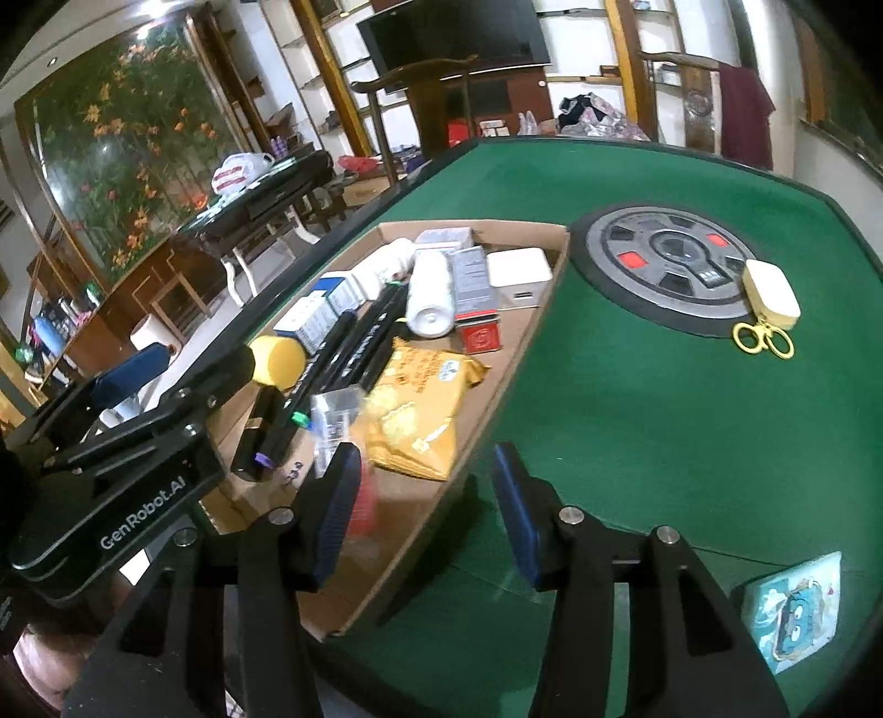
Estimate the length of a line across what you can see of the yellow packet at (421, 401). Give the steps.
Real span ≈ 7.2 cm
Edge pixels: (395, 471), (440, 351)
Span in the image = √((440 − 395)² + (471 − 351)²) = 128 px
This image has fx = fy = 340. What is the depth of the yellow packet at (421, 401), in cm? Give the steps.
Distance = focal length × real span ÷ span in the image = 340 × 7.2 ÷ 128 = 19.1 cm
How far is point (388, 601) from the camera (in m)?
0.134
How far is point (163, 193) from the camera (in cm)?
188.7
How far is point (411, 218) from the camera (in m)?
0.427
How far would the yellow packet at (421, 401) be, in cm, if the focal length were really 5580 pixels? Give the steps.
Distance = focal length × real span ÷ span in the image = 5580 × 7.2 ÷ 128 = 313.9 cm
